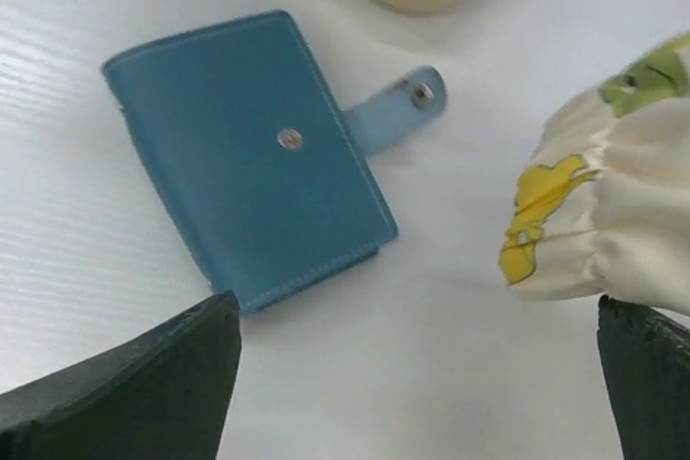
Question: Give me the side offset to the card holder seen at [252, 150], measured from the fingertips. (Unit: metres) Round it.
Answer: Approximately 0.06 metres to the left.

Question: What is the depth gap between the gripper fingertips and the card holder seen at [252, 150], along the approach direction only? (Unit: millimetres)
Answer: Around 91 millimetres forward.

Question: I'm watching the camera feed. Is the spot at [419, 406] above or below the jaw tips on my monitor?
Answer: The spot at [419, 406] appears below the jaw tips in the photo.

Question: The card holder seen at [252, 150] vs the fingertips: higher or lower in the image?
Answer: In the image, the card holder seen at [252, 150] appears higher than the fingertips.

